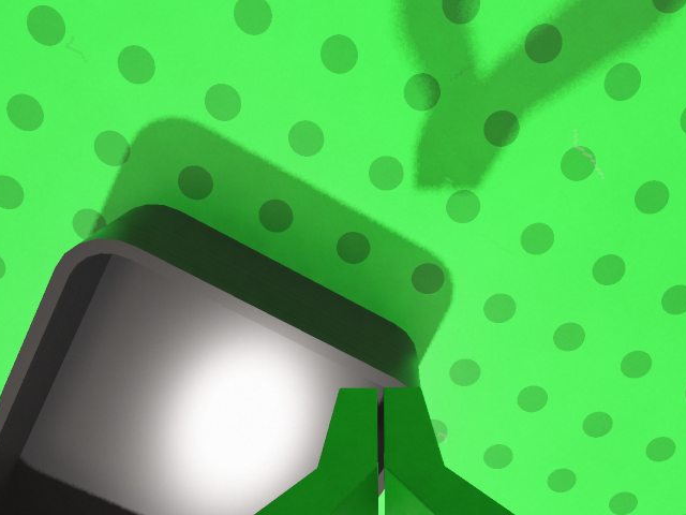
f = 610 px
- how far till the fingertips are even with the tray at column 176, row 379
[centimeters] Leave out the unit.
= 4.7
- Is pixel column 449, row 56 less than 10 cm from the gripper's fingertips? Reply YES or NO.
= YES
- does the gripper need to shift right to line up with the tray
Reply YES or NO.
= NO
